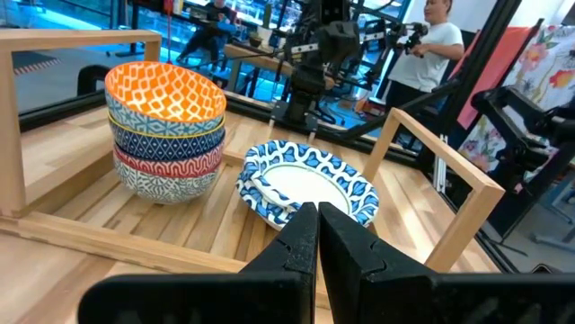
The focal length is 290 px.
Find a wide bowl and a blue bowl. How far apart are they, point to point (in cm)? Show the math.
Wide bowl: at (292, 175), depth ~ 40.0 cm
Blue bowl: at (148, 125), depth ~ 27.0 cm
Difference in the image plane ~ 14.5 cm
Depth difference = 40.0 - 27.0 = 13.0 cm
Total distance = sqrt(difference in the image plane**2 + depth difference**2) = sqrt(14.5**2 + 13.0**2) = 19.5 cm
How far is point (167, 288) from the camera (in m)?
0.04
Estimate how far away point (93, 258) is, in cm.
25.7
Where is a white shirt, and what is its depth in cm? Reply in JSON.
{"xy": [418, 72], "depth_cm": 218.0}
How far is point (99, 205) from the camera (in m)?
0.32
